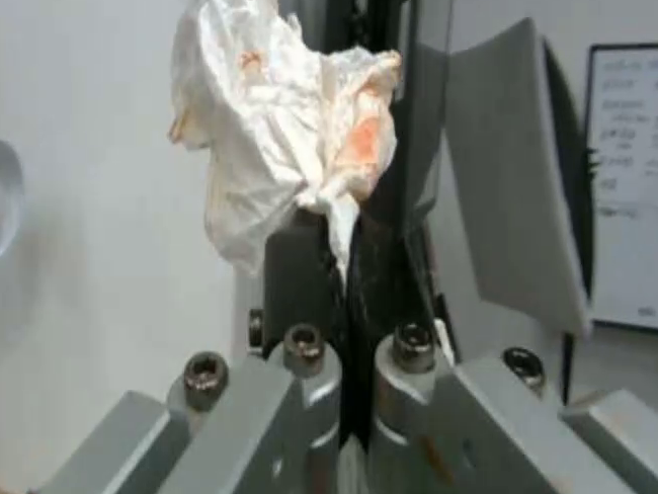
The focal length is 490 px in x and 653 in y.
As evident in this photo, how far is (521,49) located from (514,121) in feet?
0.536

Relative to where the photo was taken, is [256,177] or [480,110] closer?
[256,177]

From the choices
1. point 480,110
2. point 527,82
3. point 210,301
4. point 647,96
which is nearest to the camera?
point 210,301

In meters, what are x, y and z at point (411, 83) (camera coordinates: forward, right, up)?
(0.552, 0.090, 0.136)

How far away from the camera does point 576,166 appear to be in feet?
5.171

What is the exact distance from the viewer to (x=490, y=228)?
172.5 centimetres

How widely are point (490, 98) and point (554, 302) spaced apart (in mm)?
503

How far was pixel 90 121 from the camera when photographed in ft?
2.361

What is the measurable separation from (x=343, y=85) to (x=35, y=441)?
861 mm

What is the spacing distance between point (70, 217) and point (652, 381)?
2694 mm

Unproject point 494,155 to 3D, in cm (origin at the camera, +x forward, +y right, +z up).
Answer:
(159.3, 51.6, 21.8)

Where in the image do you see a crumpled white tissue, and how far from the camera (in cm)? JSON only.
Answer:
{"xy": [271, 139], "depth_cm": 12.3}

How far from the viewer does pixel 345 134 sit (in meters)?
0.127

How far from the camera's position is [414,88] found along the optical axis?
550 millimetres

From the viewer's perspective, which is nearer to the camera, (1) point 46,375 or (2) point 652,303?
(1) point 46,375

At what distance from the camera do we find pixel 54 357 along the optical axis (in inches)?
30.10

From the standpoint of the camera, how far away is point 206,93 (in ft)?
0.418

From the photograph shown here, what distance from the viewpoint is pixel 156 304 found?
0.711 meters
